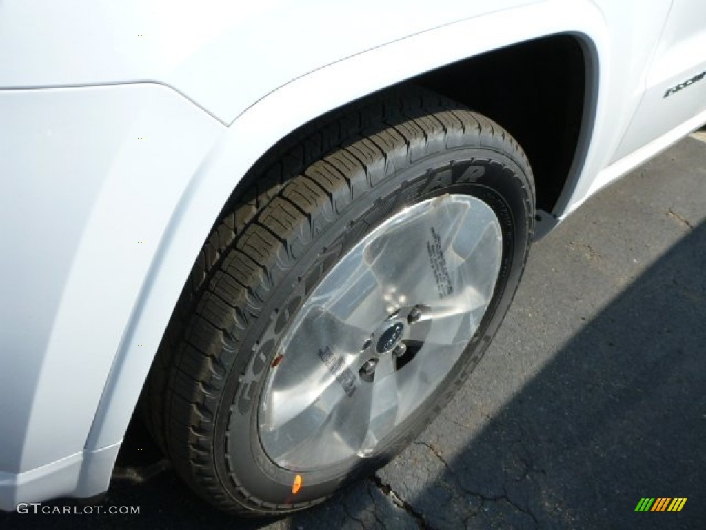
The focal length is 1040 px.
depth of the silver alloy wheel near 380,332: 5.9 feet
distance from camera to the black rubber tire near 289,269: 4.9 feet
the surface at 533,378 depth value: 7.4 feet
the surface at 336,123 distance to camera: 5.0 feet
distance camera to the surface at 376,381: 6.2 feet
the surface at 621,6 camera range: 5.7 feet
